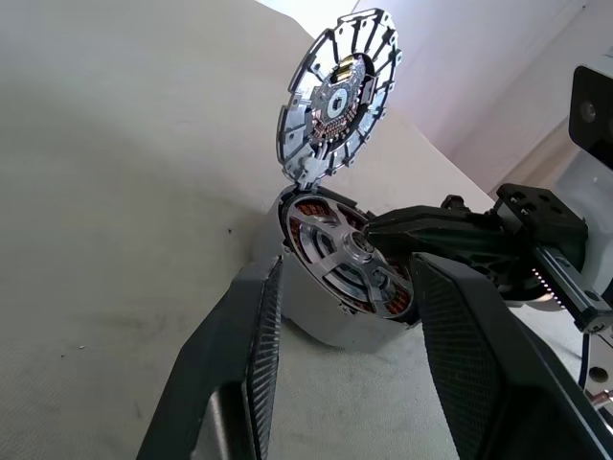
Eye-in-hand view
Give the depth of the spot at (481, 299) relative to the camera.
0.073 m
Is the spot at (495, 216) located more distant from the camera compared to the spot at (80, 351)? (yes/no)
yes
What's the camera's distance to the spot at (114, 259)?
0.145 m
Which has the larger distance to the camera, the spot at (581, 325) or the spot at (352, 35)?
the spot at (352, 35)
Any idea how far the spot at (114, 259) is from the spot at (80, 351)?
0.039 m
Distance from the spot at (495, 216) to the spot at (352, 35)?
0.109 m
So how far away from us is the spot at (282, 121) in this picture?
0.162 m
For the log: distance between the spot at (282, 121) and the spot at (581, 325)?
0.140 m
